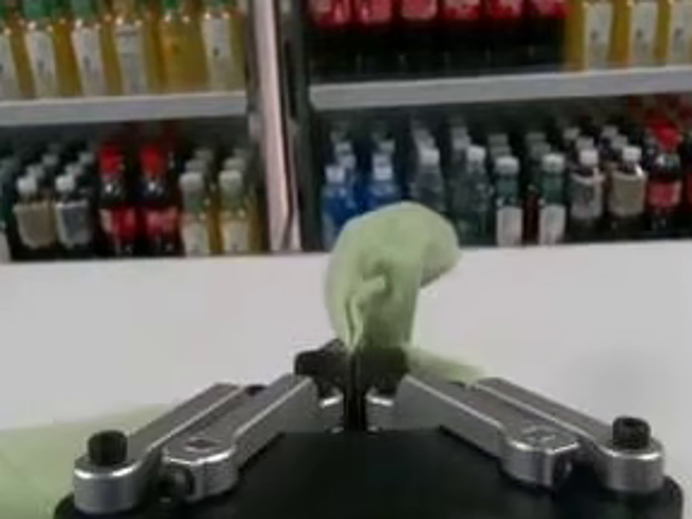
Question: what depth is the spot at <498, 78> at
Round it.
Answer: ~1.3 metres

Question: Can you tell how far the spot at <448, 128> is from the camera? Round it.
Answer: ~1.5 metres

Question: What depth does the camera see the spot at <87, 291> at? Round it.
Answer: ~0.5 metres

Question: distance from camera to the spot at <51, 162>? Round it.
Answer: ~1.5 metres

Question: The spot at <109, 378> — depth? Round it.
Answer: ~0.4 metres

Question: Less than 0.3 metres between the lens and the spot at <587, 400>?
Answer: no

